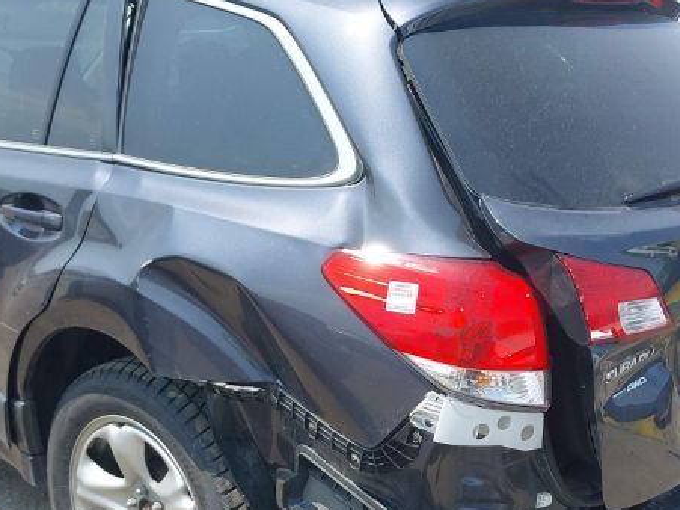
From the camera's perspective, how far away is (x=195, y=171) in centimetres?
261

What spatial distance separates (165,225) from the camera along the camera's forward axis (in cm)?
256

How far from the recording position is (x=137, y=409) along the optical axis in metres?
2.63

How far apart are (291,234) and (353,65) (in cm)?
40

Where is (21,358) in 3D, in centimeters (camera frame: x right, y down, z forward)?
(-91, 29, 300)

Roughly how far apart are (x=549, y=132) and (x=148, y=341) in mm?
1036

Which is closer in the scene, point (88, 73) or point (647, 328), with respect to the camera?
point (647, 328)

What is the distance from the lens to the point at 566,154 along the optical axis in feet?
7.85

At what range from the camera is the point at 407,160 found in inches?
88.9

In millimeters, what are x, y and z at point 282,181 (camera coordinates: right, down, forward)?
(-130, -164, 2418)

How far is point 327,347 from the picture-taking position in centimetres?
221

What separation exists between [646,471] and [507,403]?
15.8 inches

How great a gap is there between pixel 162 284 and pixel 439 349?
0.74 m

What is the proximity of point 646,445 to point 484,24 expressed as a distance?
1.01m

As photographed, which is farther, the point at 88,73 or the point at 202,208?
the point at 88,73

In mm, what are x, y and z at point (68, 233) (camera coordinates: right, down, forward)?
(-717, -59, 2793)

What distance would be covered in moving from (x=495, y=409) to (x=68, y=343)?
1363 mm

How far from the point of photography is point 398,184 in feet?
7.35

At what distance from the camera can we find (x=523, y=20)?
261 centimetres

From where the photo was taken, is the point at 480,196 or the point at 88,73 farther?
the point at 88,73

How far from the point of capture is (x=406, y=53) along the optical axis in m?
2.38

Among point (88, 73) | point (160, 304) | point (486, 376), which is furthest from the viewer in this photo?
point (88, 73)

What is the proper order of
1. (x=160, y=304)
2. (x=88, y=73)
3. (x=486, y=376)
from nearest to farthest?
(x=486, y=376) < (x=160, y=304) < (x=88, y=73)
